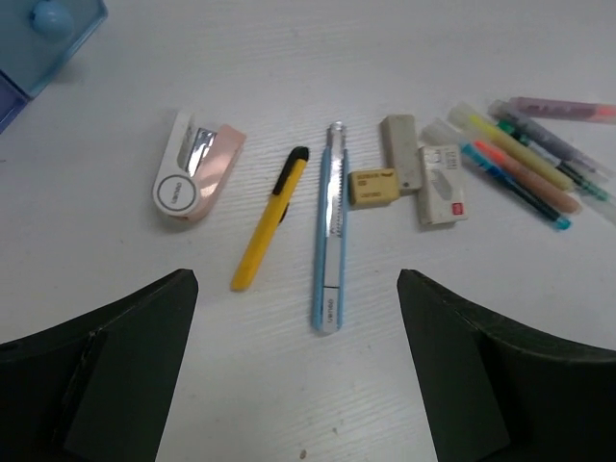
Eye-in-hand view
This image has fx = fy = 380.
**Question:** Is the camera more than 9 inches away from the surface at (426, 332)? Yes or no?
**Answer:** no

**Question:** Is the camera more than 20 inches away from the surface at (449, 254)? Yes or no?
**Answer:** no

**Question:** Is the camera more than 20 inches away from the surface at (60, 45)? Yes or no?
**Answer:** no

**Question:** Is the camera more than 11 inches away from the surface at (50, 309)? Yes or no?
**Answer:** no

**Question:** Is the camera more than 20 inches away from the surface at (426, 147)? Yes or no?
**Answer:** no

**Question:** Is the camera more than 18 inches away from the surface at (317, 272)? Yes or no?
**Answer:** no

